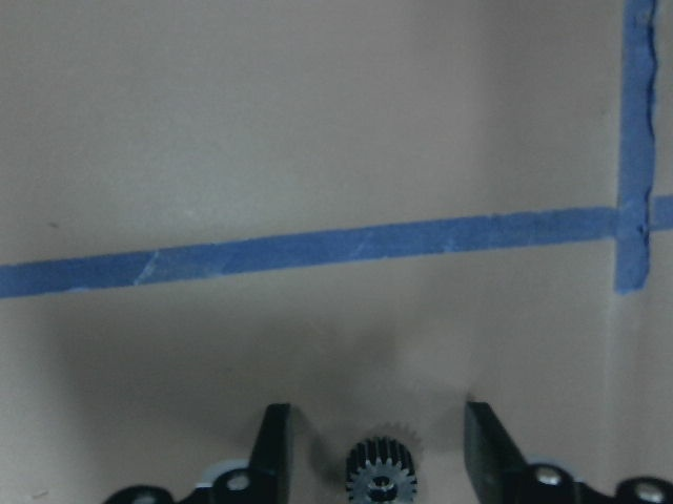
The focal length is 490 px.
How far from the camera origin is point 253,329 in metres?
0.15

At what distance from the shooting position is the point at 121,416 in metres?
0.15

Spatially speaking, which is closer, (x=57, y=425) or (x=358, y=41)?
(x=358, y=41)

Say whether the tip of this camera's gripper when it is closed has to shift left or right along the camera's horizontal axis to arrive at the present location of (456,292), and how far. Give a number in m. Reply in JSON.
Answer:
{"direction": "right", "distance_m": 0.022}

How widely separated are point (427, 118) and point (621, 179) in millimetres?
57

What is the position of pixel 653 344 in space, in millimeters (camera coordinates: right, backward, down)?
(95, -147, 28)

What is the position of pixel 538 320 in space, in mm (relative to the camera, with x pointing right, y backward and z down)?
(60, -146, 20)

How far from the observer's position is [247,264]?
0.14m

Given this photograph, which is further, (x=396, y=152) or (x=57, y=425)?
(x=57, y=425)

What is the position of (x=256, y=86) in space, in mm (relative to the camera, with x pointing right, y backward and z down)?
(-22, -131, -45)

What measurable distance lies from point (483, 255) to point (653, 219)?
1.92 inches

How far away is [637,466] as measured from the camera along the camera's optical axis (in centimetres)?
15.8

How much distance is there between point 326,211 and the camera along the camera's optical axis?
13.8 centimetres

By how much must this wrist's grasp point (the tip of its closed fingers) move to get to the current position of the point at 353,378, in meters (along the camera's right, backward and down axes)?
(-0.008, 0.009, -0.019)

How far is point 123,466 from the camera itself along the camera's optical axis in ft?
0.52

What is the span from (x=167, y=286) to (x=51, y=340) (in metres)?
0.04

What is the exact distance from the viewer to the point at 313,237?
14.0 cm

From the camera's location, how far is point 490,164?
0.14 m

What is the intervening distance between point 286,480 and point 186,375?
0.04 m

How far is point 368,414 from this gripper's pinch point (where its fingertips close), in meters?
0.01

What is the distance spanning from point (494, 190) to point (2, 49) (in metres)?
0.14

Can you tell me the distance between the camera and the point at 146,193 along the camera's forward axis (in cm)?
13.8

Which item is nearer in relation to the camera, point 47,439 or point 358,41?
point 358,41

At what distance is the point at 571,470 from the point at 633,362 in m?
0.04
